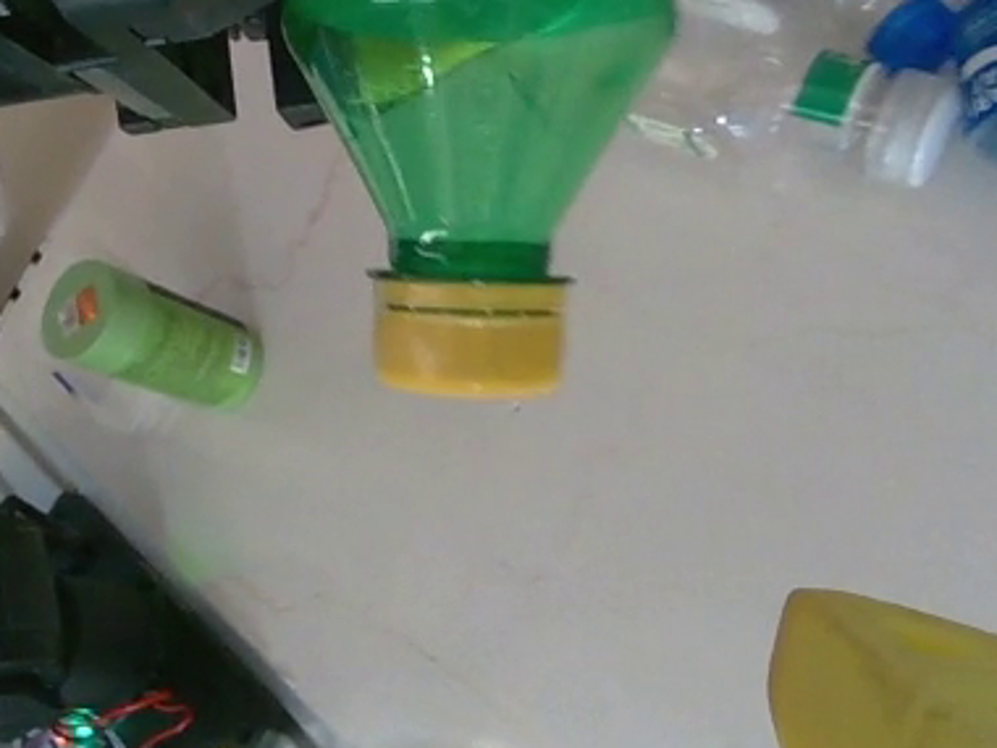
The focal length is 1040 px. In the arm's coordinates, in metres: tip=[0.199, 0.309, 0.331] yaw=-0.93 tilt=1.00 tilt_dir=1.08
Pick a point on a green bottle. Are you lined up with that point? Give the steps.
Green bottle: pixel (142, 332)
Spot straight below the gripper: (900, 690)
Error right in the picture ≈ -0.277 m
Error up in the picture ≈ 0.150 m
Picture right, in the arm's axes = (cos(yaw), sin(yaw)) = (cos(-0.93), sin(-0.93)) = (0.598, -0.802)
Picture up, in the arm's axes = (-sin(yaw), cos(yaw)) = (0.802, 0.598)
Move = error right × picture right + error up × picture up = -0.277 × (0.598, -0.802) + 0.150 × (0.802, 0.598) = (-0.045, 0.312) m
Goal = tip + move = (0.199, 0.309) + (-0.045, 0.312) = (0.154, 0.621) m
Length of the move = √((-0.045)² + 0.312²) = 0.315 m
Lined up (within 0.02 m)? 0.315 ≥ 0.02, so no
